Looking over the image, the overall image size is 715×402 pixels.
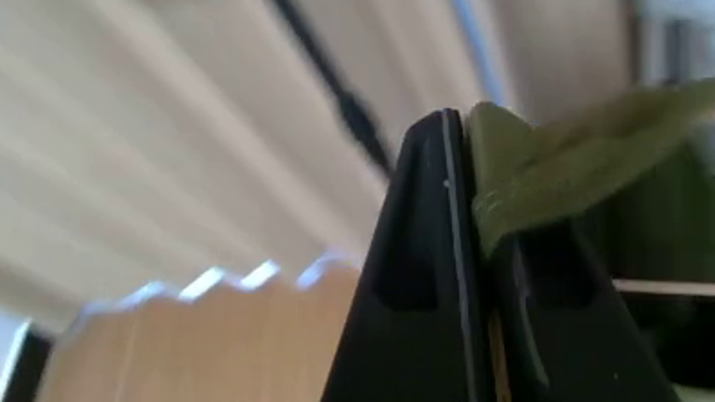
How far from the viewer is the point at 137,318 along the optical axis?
1.701 metres

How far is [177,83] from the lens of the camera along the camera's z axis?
35.19 inches

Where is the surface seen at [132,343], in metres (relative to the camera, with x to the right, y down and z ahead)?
(-0.597, 0.379, 1.669)

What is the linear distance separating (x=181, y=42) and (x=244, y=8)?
11.1 cm

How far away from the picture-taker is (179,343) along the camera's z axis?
1608mm

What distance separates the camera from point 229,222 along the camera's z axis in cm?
127.0

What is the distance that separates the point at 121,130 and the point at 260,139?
0.220 m

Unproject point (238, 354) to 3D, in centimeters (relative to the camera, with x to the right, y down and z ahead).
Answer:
(-28.8, 37.8, 151.7)

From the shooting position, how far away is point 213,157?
41.89 inches

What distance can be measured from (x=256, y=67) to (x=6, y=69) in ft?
1.120

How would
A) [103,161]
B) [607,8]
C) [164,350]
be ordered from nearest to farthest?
[607,8], [103,161], [164,350]

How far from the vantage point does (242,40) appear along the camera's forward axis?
818 millimetres

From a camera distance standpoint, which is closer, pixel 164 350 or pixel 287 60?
pixel 287 60

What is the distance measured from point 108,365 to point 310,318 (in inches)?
23.45

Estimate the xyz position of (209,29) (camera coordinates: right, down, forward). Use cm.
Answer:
(-19.7, -23.3, 80.1)

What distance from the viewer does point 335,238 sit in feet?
4.453

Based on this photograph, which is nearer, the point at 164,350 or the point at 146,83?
the point at 146,83

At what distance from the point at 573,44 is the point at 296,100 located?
17.02 inches

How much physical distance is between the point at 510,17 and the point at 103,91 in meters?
0.608

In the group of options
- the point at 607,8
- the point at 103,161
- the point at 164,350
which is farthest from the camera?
the point at 164,350

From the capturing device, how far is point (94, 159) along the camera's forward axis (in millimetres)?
1058

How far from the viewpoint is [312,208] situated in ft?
4.023

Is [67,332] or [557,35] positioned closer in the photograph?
[557,35]
